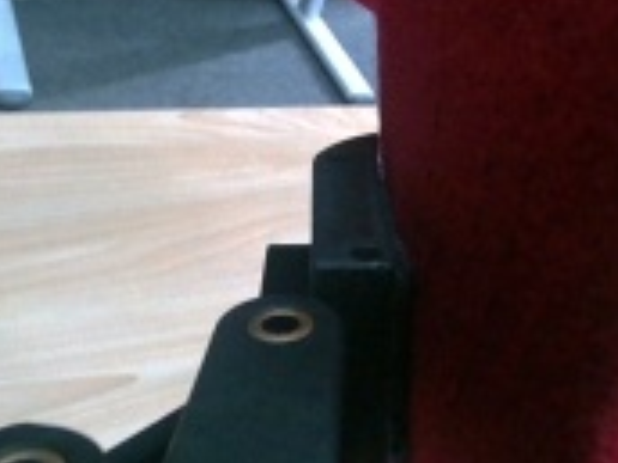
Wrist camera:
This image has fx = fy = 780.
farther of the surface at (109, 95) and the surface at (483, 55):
the surface at (109, 95)
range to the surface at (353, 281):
8.2cm
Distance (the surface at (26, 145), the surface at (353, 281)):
38.6cm
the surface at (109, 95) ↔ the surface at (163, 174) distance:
102.4cm
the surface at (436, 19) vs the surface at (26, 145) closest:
the surface at (436, 19)
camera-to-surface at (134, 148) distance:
45.5cm
